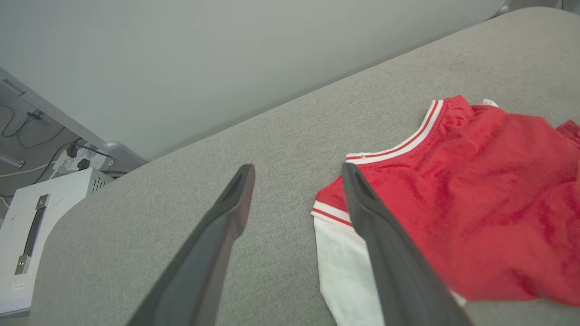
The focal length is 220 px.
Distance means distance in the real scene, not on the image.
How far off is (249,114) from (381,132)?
1.303 ft

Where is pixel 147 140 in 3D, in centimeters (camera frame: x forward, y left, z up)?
(56.2, 36.6, 4.0)

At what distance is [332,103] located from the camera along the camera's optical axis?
34.9cm

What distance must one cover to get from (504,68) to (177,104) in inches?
24.72

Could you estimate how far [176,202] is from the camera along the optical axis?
0.29m

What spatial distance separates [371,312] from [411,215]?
0.329 feet

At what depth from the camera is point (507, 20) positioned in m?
0.43

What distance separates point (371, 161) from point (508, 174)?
0.14 m

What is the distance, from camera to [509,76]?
327 millimetres

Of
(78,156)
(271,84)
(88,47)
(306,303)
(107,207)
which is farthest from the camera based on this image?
(78,156)

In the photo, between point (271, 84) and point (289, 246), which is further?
point (271, 84)

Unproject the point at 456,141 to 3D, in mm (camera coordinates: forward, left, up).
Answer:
(251, -192, 16)

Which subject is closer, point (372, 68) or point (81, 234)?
point (81, 234)

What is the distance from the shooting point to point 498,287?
178 mm

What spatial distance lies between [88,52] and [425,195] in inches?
21.76

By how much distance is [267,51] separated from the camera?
48.4 centimetres

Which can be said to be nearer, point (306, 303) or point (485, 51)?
point (306, 303)

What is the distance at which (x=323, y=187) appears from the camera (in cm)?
26.6

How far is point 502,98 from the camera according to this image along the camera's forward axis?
30.3cm

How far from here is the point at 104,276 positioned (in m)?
0.25

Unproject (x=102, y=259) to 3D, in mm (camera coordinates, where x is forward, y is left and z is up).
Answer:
(263, 231, -128)

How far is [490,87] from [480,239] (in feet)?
0.82

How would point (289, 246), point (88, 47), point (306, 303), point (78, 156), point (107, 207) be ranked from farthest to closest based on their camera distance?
point (78, 156) → point (88, 47) → point (107, 207) → point (289, 246) → point (306, 303)
